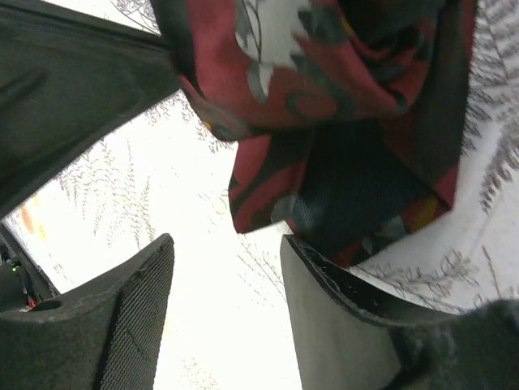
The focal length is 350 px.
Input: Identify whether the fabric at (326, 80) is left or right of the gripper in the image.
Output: right
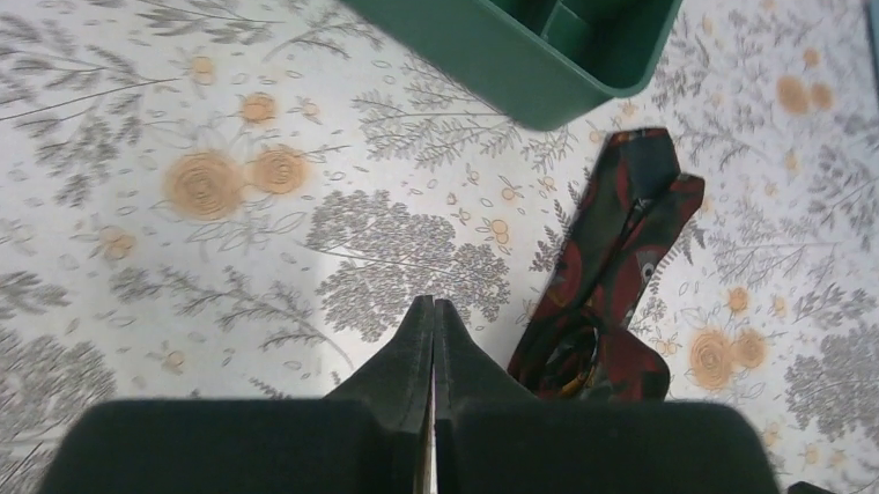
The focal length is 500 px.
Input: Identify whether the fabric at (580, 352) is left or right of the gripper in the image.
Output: right
